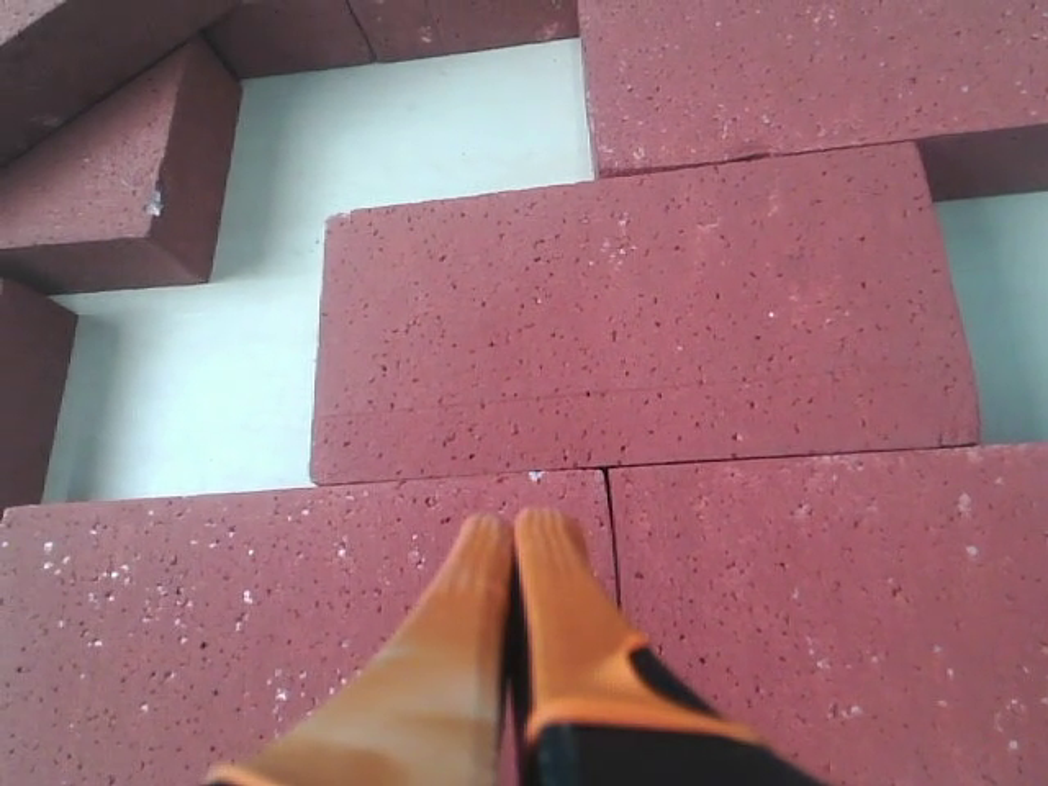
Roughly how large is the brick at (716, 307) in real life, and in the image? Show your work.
True size ≈ 23.3 cm
Endpoints: (322, 333), (951, 293)
Size in the image = √((951 - 322)² + (333 - 293)²) = 630 px
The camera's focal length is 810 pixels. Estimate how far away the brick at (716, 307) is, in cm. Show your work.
Depth = focal length × true size / size in the image = 810 × 23.3 / 630 = 30.0 cm
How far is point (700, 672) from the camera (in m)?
0.26
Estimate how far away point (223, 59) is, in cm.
42.8
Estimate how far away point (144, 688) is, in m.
0.28
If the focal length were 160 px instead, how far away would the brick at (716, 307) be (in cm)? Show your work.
Depth = focal length × true size / size in the image = 160 × 23.3 / 630 = 5.9 cm
